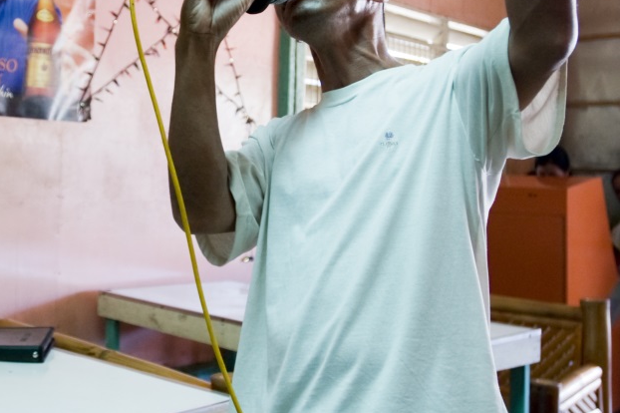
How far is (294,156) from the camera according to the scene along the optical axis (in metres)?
1.22

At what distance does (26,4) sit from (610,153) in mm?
4491

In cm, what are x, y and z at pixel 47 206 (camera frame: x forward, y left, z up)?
(264, 84, -1)

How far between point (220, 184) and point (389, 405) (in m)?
0.36

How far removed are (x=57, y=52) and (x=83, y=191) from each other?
1.55ft

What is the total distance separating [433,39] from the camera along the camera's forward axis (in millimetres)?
4671

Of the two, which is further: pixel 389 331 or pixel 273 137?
pixel 273 137

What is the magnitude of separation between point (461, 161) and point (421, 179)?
0.18ft

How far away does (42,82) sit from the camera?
257cm

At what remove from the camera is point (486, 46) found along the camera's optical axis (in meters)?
1.10

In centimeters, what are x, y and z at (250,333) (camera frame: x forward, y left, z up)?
(120, 9, -17)

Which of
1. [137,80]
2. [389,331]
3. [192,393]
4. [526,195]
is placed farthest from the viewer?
[526,195]

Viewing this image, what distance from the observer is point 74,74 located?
2667 mm

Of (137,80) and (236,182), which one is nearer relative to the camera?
(236,182)

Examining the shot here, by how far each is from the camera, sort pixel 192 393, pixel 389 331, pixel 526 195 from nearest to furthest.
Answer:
pixel 389 331, pixel 192 393, pixel 526 195

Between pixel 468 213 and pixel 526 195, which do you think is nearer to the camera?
pixel 468 213

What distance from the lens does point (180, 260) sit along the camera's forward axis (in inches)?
125

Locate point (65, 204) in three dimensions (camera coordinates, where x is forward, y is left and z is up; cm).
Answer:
(270, 79, 0)

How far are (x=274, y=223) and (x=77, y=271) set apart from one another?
1706 millimetres

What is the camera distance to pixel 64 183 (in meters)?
2.69

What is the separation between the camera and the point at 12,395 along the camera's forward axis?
146 centimetres

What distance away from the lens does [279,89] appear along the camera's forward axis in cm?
352

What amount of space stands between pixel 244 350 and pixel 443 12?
12.5 feet
